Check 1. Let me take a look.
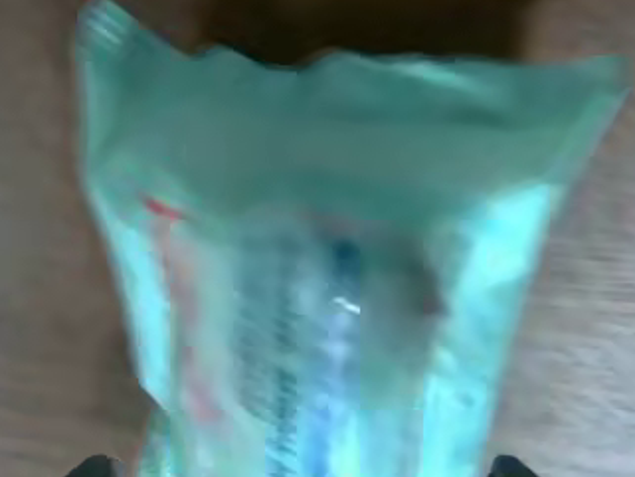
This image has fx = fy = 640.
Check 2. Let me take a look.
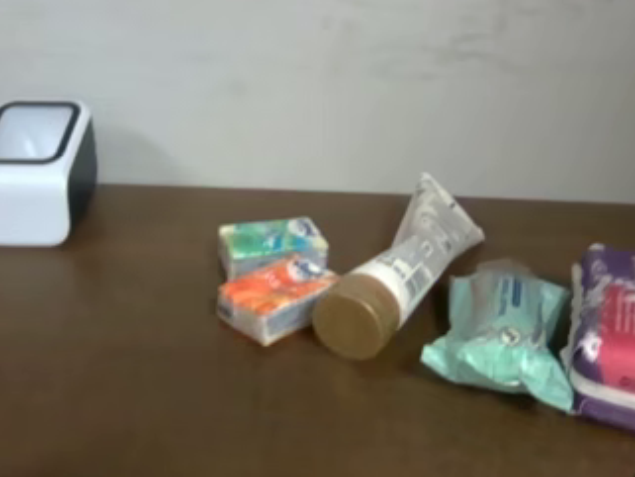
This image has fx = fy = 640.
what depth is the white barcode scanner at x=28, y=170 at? From the viewpoint of this photo, the white barcode scanner at x=28, y=170 is 19.4in away.
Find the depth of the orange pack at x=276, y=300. Measured from the camera, the orange pack at x=276, y=300 is 16.3in away.
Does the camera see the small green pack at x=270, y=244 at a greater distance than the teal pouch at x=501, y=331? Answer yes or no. yes
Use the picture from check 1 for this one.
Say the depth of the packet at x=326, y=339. The packet at x=326, y=339 sits 3.7in from the camera.
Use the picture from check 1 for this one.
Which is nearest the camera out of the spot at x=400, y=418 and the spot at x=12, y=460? Comparing the spot at x=400, y=418 and the spot at x=12, y=460, the smaller distance from the camera belongs to the spot at x=400, y=418.
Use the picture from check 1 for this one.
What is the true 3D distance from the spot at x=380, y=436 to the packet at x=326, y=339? The estimated distance from the packet at x=326, y=339 to the spot at x=380, y=436 is 0.8in.
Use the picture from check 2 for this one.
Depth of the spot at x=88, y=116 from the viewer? By my estimate, the spot at x=88, y=116 is 22.1in from the camera.
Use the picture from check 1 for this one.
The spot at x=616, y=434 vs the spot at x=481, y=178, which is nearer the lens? Of the spot at x=616, y=434 and the spot at x=481, y=178, the lower depth value goes to the spot at x=481, y=178.
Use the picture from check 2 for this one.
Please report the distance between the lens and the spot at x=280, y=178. The spot at x=280, y=178 lies at roughly 25.0in from the camera.
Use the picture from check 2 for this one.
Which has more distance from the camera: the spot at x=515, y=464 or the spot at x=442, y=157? Out of the spot at x=442, y=157 and the spot at x=515, y=464, the one further from the camera is the spot at x=442, y=157.
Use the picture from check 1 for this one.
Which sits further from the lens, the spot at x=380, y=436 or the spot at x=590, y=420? Out of the spot at x=590, y=420 and the spot at x=380, y=436, the one further from the camera is the spot at x=590, y=420.
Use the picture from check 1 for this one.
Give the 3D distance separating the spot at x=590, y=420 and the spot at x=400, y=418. The spot at x=590, y=420 and the spot at x=400, y=418 are 2.6in apart.
